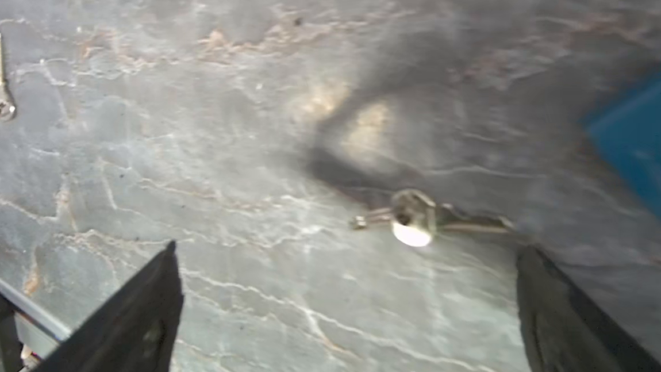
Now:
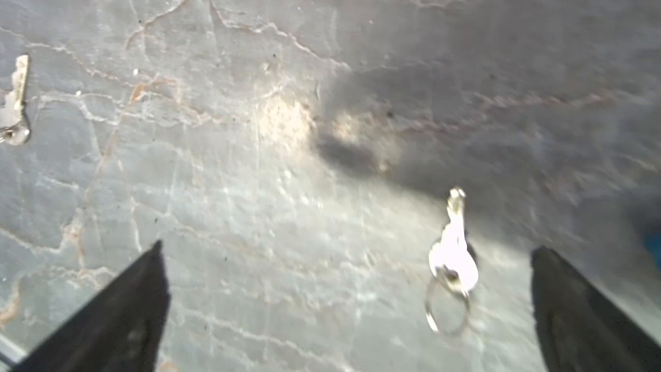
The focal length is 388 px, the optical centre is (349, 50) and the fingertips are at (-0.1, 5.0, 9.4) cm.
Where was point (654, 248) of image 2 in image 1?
[588, 126]
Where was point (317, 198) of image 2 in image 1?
[248, 129]
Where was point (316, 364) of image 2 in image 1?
[279, 308]
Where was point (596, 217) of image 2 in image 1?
[530, 102]
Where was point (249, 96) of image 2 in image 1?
[172, 32]
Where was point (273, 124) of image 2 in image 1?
[197, 57]
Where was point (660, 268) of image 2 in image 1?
[603, 151]
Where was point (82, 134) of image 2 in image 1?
[52, 101]
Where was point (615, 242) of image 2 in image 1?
[557, 130]
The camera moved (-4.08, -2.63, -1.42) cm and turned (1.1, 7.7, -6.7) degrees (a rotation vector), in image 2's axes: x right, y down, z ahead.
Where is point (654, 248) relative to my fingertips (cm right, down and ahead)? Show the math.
In image 1: (588, 126)
Lens distortion: small
Without the rotation = (588, 126) rotated by (-1.1, -7.7, 6.7) degrees = (512, 151)
Disparity in x = 512 − 654 = -142 px
Pixels from centre = 512 − 349 = 163 px
Depth = (focal length × move right − pixels from centre × move ahead) ÷ disparity = (388 × (-4.08) − 163 × (-1.42)) ÷ (-142) = (-1583.04 − (-231.46)) ÷ (-142) = -1351.58 ÷ (-142) = 9.5 cm
Right of the camera ≈ 7.5 cm
Down from the camera ≈ 4.6 cm
Offset = (right, down, depth) − fingertips = (7.5, 4.6, 9.5) − (-0.1, 5.0, 9.4) = (7.6, -0.4, 0.1) cm
If I closed now, would that point be between the fingertips? no
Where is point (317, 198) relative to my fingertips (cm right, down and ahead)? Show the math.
In image 1: (248, 129)
Lens distortion: small
Without the rotation = (248, 129) rotated by (-1.1, -7.7, 6.7) degrees = (180, 125)
Disparity in x = 180 − 317 = -137 px
Pixels from centre = 180 − 349 = -169 px
Depth = (focal length × move right − pixels from centre × move ahead) ÷ disparity = (388 × (-4.08) − (-169) × (-1.42)) ÷ (-137) = (-1583.04 − 239.98) ÷ (-137) = -1823.02 ÷ (-137) = 13.3 cm
Right of the camera ≈ -1.1 cm
Down from the camera ≈ 4.7 cm
Offset = (right, down, depth) − fingertips = (-1.1, 4.7, 13.3) − (-0.1, 5.0, 9.4) = (-1.0, -0.3, 3.9) cm
If I closed now, would that point be between the fingertips? no
